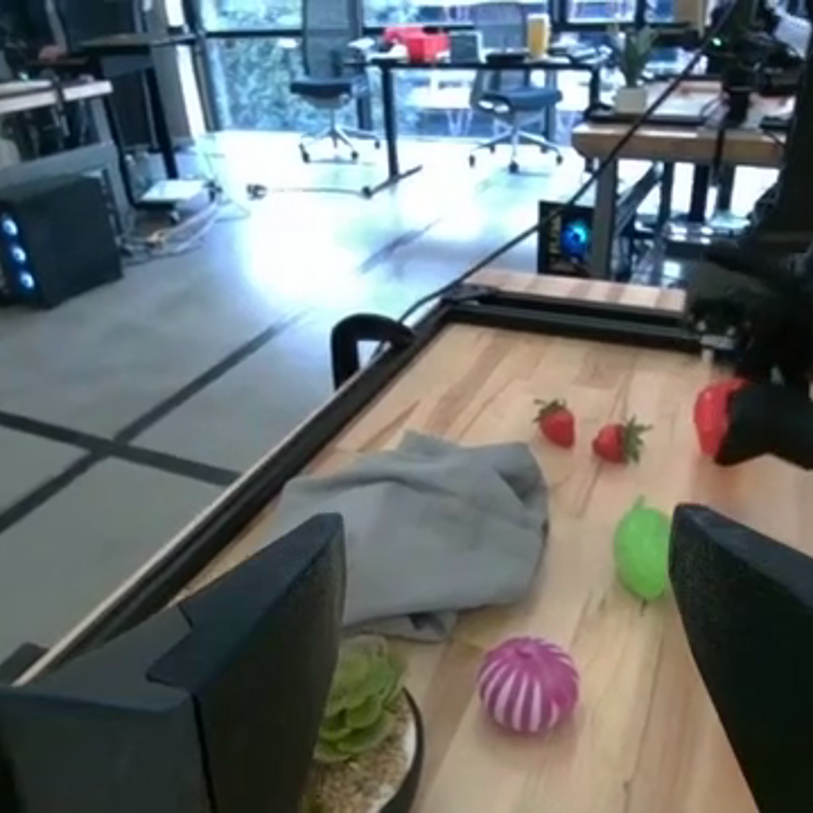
[request] Does the round green cabbage-like toy come before or after the image centre in a left-to-right scan?
[reply] after
[request] Suppose two copies of the round green cabbage-like toy slid sideways at the same speed in opposite directions. Which way, left or right, is the one that exits the photo last going?
[reply] left
